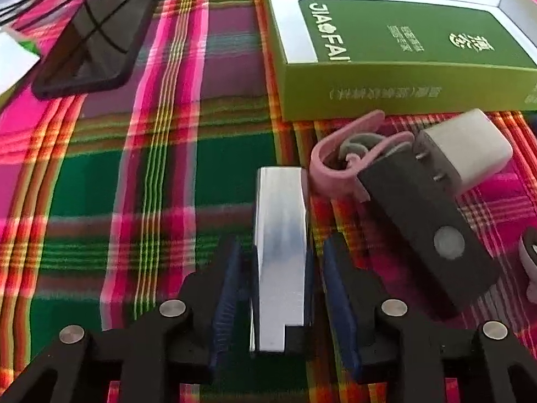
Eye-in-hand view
Query: The silver lighter seen at 283,248 — how wide is it in reality, in millimeters?
Result: 20 mm
Query: Range to the phone seen at 88,59, in millimeters?
Result: 192 mm
Query: Depth-wise, the green box seen at 366,34 or the silver lighter seen at 283,248: which comes first?
Result: The silver lighter
